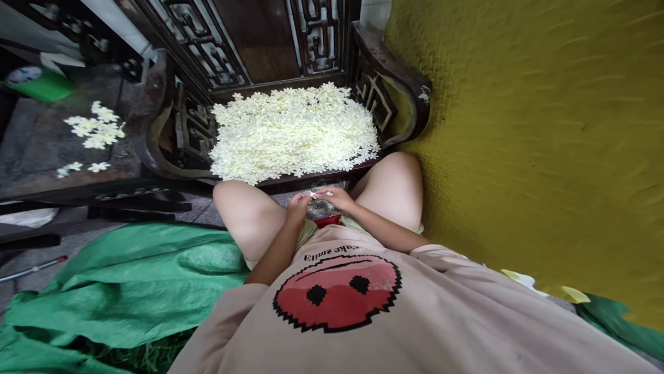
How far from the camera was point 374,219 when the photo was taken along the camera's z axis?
38.1cm

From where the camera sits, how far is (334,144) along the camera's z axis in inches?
21.27

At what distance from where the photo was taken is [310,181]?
885 mm

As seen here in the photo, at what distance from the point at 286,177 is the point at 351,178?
1.250ft

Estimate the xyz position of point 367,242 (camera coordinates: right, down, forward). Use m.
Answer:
(0.078, 0.158, 0.370)

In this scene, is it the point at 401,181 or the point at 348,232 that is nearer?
the point at 348,232

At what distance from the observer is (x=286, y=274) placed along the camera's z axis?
11.45 inches

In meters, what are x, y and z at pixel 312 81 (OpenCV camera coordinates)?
(-0.075, -0.530, 0.669)

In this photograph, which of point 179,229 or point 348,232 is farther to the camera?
point 179,229

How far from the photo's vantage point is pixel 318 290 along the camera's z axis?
21.6cm

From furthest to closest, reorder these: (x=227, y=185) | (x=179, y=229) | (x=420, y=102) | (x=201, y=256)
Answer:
(x=179, y=229)
(x=201, y=256)
(x=227, y=185)
(x=420, y=102)

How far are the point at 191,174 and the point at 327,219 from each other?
0.41 meters

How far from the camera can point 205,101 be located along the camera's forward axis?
0.62 meters

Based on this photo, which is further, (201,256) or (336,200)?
(201,256)

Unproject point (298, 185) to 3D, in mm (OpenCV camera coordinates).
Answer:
(-178, -6, 898)

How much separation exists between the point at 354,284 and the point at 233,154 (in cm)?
51.6

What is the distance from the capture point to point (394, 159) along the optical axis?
1.528 feet

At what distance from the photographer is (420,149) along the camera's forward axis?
0.48 metres

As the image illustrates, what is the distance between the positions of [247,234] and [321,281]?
9.11 inches

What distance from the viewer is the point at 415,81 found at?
38.0 centimetres

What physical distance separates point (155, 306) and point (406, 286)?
689mm

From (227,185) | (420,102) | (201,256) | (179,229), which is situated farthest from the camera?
(179,229)

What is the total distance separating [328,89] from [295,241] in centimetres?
72.5
